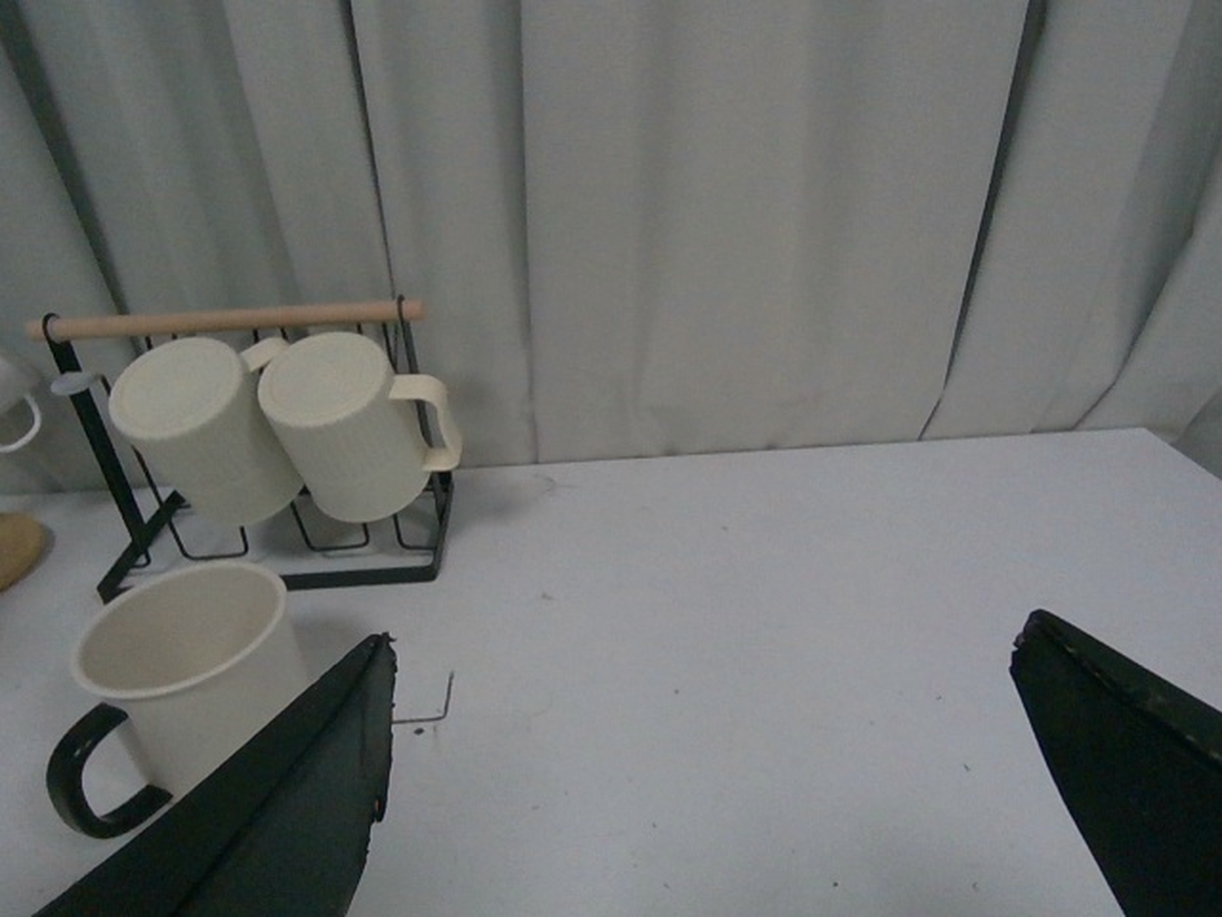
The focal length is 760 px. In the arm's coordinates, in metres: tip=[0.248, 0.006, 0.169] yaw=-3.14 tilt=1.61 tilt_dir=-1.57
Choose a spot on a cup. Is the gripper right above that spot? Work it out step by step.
Cup: at (205, 688)
Where the gripper would land: below the image
Offset right in the image ≈ -0.192 m
Offset up in the image ≈ 0.169 m
Image right, in the arm's axes = (cos(yaw), sin(yaw)) = (cos(-3.14), sin(-3.14)) = (-1.000, -0.002)
Image up, in the arm's axes = (-sin(yaw), cos(yaw)) = (0.002, -1.000)
Move = offset right × image right + offset up × image up = -0.192 × (-1.000, -0.002) + 0.169 × (0.002, -1.000) = (0.192, -0.169) m
Target = tip + move = (0.248, 0.006) + (0.192, -0.169) = (0.440, -0.163) m
Length of the move = √(0.192² + (-0.169)²) = 0.256 m
Lined up (within 0.02 m)? 0.256 ≥ 0.02, so no
